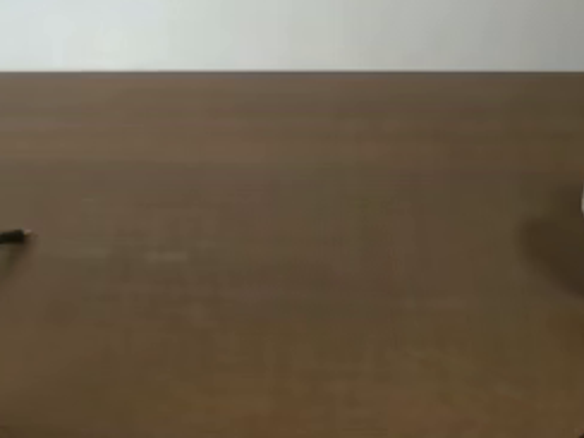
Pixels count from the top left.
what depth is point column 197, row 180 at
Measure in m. 0.485 m
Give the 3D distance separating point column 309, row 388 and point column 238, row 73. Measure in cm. 34.5 cm
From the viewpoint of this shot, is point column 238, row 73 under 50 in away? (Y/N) Y
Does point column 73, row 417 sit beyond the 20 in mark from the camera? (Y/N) N
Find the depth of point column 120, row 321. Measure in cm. 37.4 cm
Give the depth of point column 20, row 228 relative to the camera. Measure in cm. 43.7 cm
